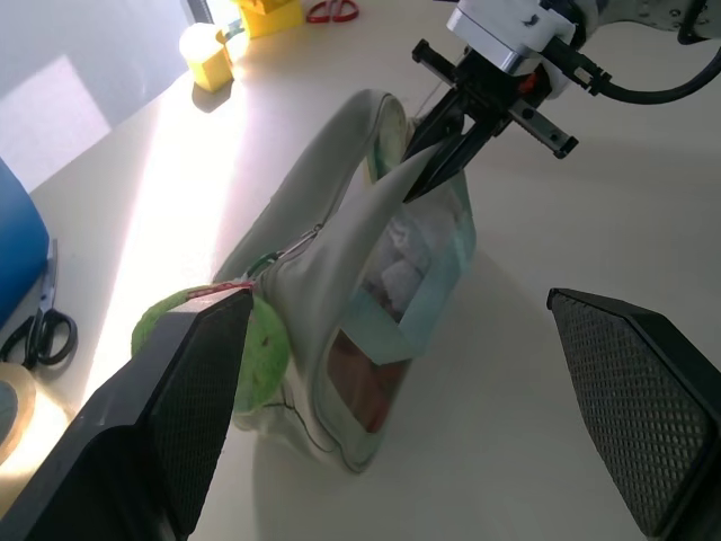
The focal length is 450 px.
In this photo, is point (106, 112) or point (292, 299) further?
point (106, 112)

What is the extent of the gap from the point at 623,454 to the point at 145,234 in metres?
0.49

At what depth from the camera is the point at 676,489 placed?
2.40 inches

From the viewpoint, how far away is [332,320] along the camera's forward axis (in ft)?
0.60

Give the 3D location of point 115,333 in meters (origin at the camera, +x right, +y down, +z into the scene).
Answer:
(-0.220, 0.055, 0.399)

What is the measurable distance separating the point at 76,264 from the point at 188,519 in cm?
47.4

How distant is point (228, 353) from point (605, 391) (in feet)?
0.23

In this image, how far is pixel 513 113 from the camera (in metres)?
0.26

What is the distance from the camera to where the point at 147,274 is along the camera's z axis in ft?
1.44

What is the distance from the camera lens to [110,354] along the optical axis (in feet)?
1.26

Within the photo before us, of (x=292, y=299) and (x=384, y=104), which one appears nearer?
(x=292, y=299)

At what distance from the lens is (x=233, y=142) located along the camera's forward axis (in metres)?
0.56

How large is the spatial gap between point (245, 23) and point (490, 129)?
60.7cm

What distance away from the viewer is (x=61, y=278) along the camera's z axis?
1.468 feet

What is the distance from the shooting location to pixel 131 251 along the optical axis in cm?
46.0

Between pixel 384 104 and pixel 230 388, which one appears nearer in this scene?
pixel 230 388

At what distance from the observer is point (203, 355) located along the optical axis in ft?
0.24

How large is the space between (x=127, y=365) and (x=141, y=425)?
0.038 feet

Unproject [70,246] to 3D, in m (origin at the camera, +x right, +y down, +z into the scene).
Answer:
(-0.311, -0.027, 0.475)

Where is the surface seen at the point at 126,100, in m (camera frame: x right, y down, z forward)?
(-0.443, -0.325, 0.840)

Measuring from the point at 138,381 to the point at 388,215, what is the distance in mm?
172

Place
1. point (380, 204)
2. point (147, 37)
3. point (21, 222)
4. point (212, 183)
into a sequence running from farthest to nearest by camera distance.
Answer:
point (147, 37) → point (212, 183) → point (21, 222) → point (380, 204)

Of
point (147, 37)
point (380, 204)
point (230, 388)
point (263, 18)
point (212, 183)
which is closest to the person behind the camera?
point (230, 388)
